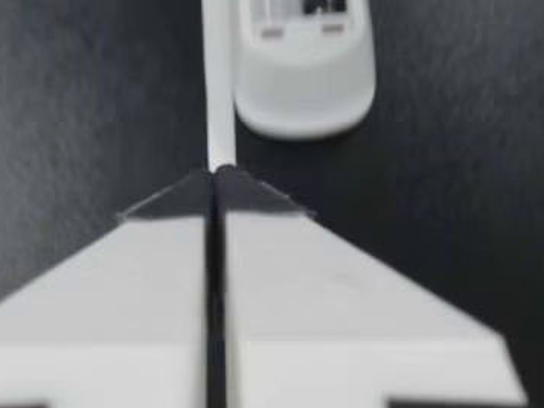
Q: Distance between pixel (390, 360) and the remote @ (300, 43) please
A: 0.254 m
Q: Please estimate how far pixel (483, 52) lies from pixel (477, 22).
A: 0.011 m
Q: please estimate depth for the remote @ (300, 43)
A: 0.313 m
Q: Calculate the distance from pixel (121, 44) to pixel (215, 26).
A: 0.033 m
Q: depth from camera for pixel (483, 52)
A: 0.339 m
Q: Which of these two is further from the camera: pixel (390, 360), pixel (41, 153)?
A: pixel (41, 153)
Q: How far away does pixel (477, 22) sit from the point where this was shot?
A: 0.342 m
